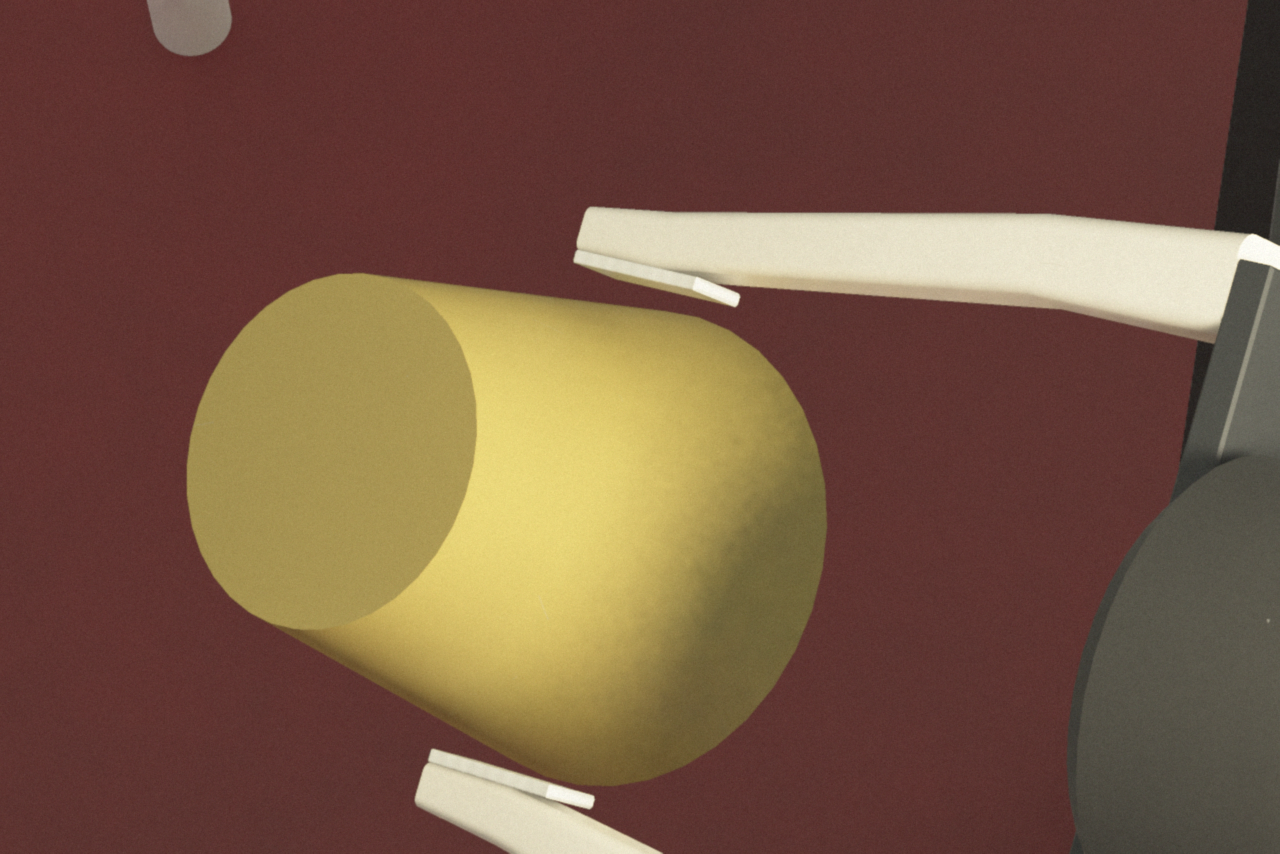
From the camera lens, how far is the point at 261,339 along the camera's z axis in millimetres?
835

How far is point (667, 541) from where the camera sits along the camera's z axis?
0.84 metres

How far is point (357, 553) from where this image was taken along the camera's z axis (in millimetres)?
816

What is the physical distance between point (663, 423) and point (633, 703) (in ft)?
0.14

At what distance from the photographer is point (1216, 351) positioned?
0.78 meters

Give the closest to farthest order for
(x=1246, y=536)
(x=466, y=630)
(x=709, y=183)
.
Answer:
(x=1246, y=536)
(x=466, y=630)
(x=709, y=183)

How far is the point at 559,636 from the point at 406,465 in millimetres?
38

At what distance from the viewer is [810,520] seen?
86.1 cm

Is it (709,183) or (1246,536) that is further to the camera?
(709,183)

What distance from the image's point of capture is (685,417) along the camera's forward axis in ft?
2.77

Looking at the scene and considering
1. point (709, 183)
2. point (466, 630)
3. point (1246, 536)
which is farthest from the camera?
point (709, 183)

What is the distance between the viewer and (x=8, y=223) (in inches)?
76.66

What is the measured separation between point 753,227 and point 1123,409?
42.86 inches

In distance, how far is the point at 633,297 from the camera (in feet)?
6.33

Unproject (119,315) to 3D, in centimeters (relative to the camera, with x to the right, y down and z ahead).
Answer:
(-18.0, -3.9, 193.2)

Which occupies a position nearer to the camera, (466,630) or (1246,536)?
(1246,536)

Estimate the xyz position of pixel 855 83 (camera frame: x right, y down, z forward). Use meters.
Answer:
(0.076, -0.121, 1.960)

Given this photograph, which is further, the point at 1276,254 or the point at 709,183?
the point at 709,183

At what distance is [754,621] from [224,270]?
3.604ft

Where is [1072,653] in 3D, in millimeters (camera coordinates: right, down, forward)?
(145, 76, 1870)

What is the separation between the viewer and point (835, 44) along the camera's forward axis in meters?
1.97

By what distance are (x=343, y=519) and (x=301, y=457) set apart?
0.043ft

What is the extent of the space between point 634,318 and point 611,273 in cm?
1.8
